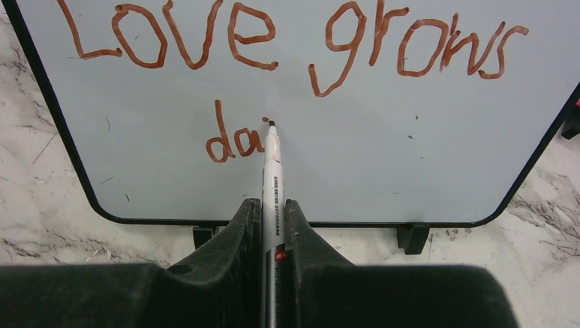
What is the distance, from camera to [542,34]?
0.526 ft

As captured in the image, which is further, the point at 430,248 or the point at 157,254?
the point at 430,248

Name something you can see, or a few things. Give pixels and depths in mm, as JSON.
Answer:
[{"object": "marker", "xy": [271, 164], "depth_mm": 157}]

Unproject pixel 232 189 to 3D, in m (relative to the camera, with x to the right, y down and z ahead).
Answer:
(-0.038, 0.017, 0.218)

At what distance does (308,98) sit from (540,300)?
265 mm

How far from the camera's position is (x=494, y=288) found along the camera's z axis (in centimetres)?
3.4

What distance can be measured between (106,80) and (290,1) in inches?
4.06

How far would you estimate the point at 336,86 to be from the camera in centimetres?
17.5

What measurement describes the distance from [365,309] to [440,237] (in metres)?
0.277

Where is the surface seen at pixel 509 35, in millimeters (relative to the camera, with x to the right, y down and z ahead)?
(108, -64, 161)

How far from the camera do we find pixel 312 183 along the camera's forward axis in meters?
0.217

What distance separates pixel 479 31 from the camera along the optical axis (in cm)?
15.9

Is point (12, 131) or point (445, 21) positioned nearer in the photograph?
point (445, 21)

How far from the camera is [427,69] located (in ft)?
0.560

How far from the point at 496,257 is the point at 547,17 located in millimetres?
199

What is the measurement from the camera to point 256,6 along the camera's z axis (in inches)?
5.83

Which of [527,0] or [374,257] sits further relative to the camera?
[374,257]

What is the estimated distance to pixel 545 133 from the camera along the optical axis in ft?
0.650
